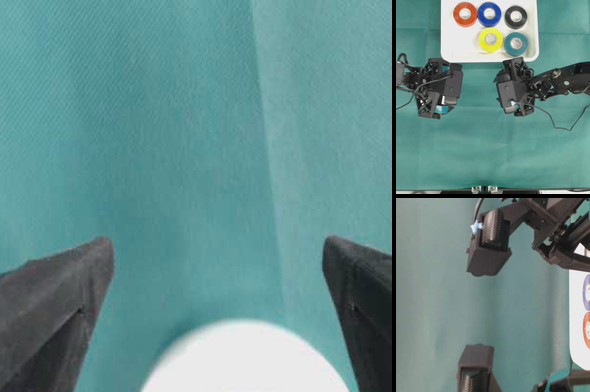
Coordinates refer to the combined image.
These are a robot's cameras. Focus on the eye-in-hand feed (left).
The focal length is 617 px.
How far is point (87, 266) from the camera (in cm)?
14.3
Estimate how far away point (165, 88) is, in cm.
21.3
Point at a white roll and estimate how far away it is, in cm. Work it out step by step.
Position in the image: (244, 386)
Edges: (149, 378), (341, 379)
Size in pixels = sqrt((341 - 149)**2 + (379 - 378)**2) = 192 px
Physical size ~ 6.2 cm
Distance from the camera = focal length * physical size / size in pixels = 617 * 6.2 / 192 = 19.9 cm
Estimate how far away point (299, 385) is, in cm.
19.8
